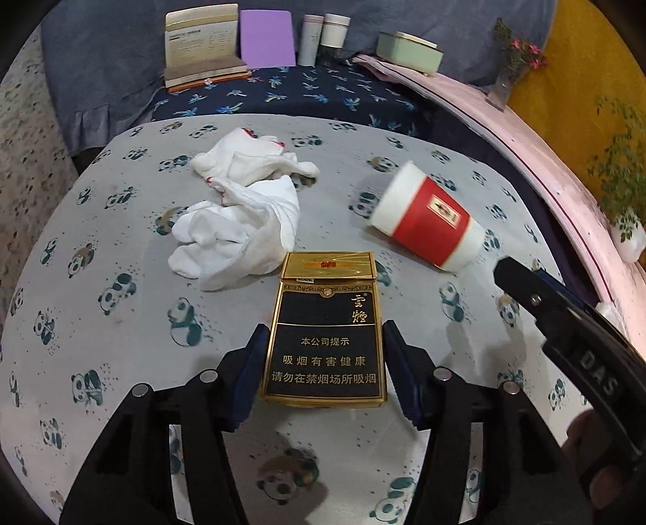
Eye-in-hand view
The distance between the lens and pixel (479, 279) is 0.188 m.
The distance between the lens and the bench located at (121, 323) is 0.121 m.
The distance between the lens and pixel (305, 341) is 0.115 m.
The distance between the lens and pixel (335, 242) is 0.185 m.
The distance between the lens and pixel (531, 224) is 0.269 m.
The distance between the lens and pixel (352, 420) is 0.118 m.
